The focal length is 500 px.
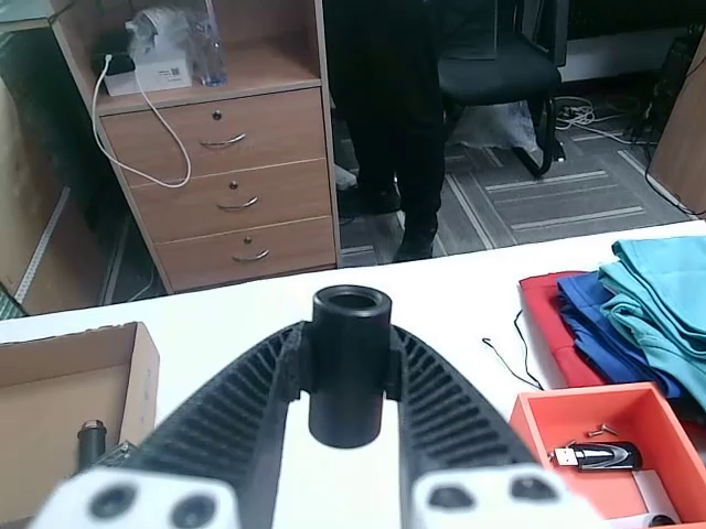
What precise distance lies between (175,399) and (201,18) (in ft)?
3.21

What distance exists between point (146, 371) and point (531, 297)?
0.35m

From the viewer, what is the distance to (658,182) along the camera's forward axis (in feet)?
5.76

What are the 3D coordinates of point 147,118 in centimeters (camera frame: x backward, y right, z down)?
(-111.4, -48.0, -32.7)

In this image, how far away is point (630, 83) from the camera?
2281 mm

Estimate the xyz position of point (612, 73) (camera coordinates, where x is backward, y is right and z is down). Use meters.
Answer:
(-2.249, 1.128, -0.864)

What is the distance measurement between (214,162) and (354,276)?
31.82 inches

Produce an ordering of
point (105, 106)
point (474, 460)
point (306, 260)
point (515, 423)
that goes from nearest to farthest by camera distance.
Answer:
point (474, 460), point (515, 423), point (105, 106), point (306, 260)

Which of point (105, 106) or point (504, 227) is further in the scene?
point (504, 227)

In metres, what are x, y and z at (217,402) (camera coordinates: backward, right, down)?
(-0.101, -0.029, 0.028)

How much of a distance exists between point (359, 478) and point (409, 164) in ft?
3.23

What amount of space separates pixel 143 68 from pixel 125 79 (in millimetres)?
49

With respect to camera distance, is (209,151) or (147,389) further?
(209,151)

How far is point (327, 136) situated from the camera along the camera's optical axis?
1202mm

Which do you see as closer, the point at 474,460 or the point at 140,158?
the point at 474,460

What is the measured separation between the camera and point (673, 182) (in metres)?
1.69

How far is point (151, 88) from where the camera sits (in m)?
1.15

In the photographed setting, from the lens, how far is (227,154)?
1200 mm

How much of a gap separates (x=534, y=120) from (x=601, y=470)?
1.79 m

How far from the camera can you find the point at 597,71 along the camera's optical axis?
2.23 metres

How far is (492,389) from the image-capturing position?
16.52 inches

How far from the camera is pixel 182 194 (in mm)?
1243

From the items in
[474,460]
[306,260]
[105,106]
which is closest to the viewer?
[474,460]
